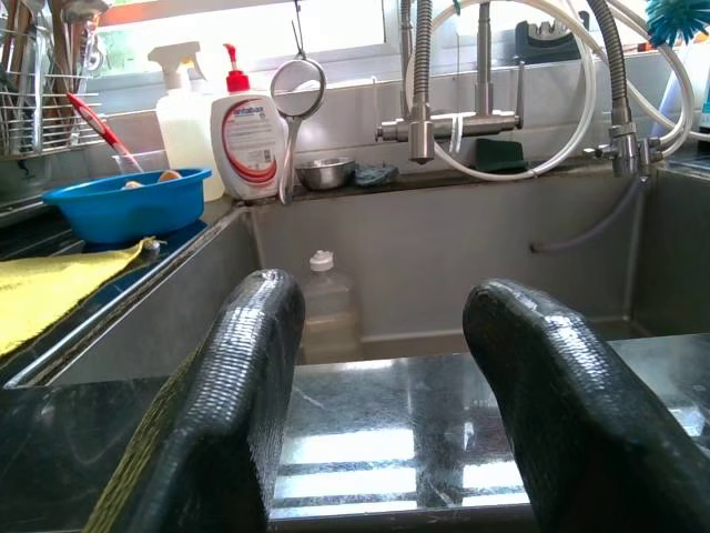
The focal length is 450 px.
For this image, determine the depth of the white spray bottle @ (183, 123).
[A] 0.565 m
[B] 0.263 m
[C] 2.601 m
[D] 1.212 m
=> A
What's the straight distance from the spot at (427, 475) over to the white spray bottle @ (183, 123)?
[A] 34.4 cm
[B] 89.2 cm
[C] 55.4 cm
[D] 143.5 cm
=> C
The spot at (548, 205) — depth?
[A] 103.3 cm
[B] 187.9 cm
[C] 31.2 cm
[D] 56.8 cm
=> D
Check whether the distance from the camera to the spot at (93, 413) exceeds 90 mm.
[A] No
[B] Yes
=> B
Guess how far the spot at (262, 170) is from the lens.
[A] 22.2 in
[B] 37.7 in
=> A
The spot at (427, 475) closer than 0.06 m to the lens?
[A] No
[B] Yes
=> A
